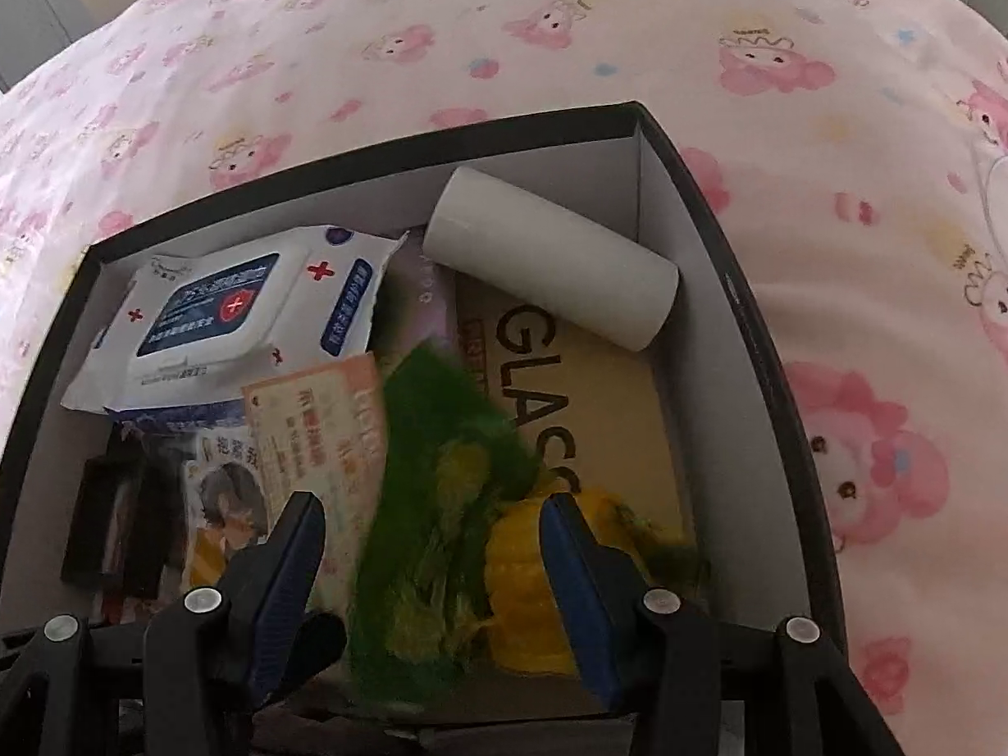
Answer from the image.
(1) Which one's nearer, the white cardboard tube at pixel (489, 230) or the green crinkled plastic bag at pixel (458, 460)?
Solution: The green crinkled plastic bag sits closer.
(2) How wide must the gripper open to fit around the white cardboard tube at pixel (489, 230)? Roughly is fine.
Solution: I'd estimate 40mm.
